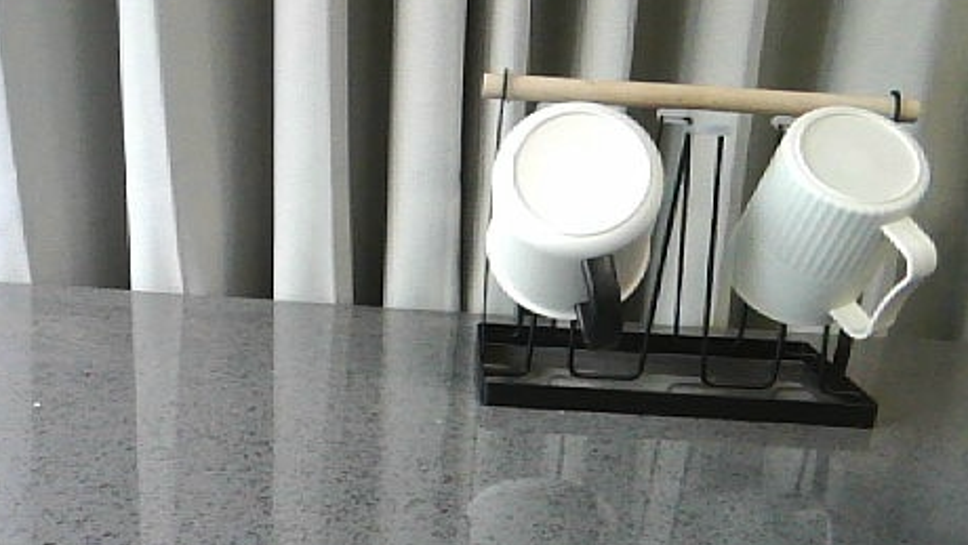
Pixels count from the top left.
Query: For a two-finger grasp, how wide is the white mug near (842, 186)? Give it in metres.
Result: 0.099 metres
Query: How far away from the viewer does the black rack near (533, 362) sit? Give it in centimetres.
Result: 65.1 centimetres
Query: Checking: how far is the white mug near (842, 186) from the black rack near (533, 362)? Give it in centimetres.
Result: 21.4 centimetres
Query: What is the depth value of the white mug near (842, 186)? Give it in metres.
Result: 0.526 metres
